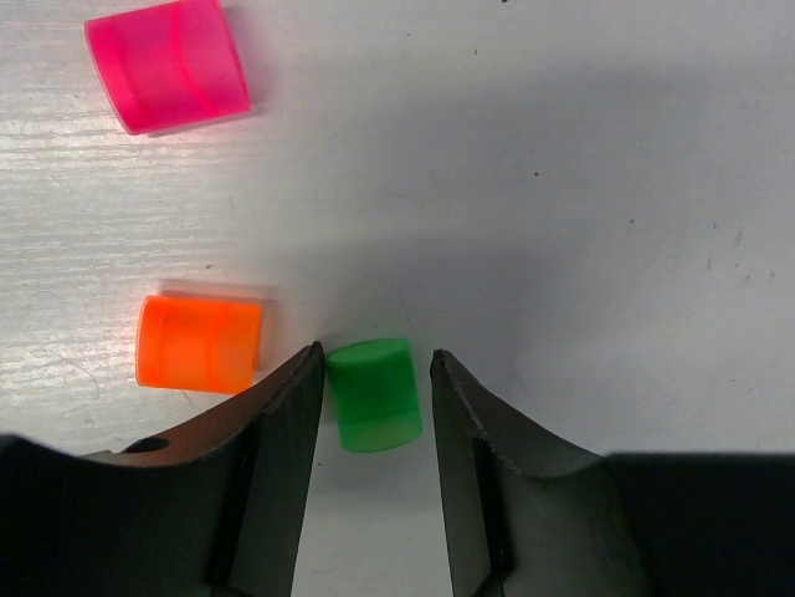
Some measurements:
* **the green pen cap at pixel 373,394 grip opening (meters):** 0.027
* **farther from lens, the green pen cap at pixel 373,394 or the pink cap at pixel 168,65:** green pen cap
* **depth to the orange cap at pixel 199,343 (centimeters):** 13.3
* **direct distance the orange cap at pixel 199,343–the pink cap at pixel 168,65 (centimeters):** 7.0
